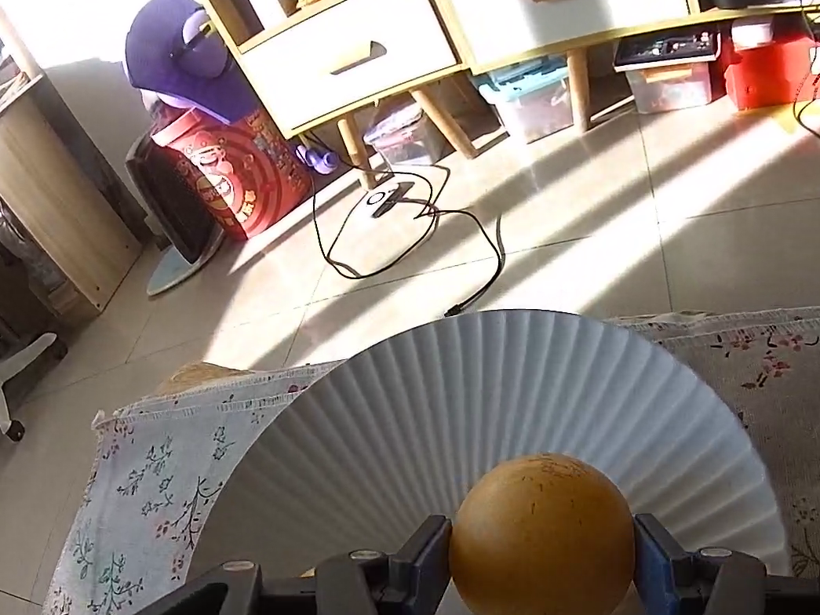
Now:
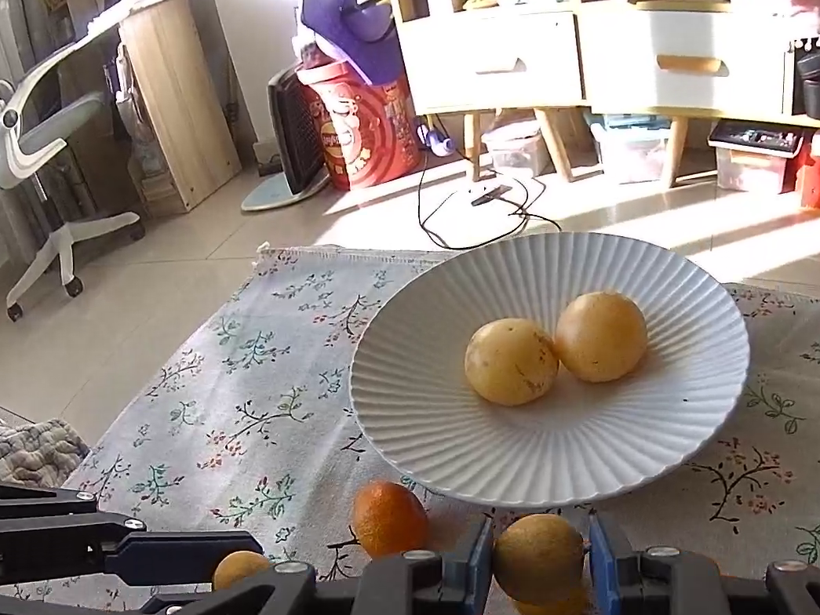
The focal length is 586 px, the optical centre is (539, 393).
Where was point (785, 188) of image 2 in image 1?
[715, 95]
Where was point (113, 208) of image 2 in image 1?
[32, 331]
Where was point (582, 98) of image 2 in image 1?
[457, 62]
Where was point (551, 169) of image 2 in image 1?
[449, 148]
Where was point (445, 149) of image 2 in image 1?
[327, 165]
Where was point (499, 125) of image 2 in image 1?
[379, 119]
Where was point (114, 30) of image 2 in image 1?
out of view
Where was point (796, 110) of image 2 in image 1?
[704, 5]
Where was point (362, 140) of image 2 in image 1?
[242, 184]
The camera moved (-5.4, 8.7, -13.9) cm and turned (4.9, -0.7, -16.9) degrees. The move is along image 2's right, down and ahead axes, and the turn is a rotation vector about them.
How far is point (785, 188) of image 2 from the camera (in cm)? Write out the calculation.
Same point in image 1: (715, 95)
Lens distortion: too large to triangulate
Estimated depth: about 110.8 cm
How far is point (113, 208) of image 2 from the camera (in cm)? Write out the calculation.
Same point in image 1: (32, 331)
Lens distortion: too large to triangulate
Estimated depth: about 153.9 cm
